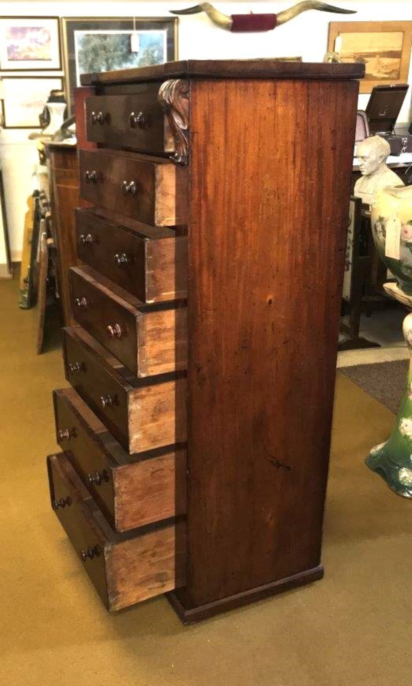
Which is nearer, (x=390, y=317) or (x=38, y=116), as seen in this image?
(x=390, y=317)

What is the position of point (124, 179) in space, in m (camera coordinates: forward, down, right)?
(1.40, -0.35, -0.18)

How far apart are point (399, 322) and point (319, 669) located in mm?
2828

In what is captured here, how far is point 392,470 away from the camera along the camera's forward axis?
2223mm

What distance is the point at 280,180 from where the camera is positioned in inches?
52.5

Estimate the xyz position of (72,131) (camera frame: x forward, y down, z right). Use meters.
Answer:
(3.49, -1.13, -0.71)

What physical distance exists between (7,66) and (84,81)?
3665 mm

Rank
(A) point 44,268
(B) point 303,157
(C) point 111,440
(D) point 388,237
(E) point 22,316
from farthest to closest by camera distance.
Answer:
(E) point 22,316 > (A) point 44,268 > (D) point 388,237 > (C) point 111,440 > (B) point 303,157

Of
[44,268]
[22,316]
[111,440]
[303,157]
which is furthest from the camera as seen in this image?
[22,316]

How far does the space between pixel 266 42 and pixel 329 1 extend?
56 cm

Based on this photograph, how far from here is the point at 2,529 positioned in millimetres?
2010

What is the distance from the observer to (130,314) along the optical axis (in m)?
1.37

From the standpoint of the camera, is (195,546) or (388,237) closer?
(195,546)

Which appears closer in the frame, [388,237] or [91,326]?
[91,326]

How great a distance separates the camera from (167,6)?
4828 mm

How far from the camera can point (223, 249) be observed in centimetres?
132

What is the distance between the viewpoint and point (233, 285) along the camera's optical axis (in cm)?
136

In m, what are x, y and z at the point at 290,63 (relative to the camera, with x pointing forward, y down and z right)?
(1.24, -0.53, 0.16)

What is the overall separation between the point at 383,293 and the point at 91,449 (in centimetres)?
261

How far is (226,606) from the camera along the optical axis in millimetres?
1648

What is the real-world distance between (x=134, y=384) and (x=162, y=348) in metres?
0.11

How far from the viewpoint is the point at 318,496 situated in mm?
1681

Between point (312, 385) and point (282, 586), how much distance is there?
57 cm
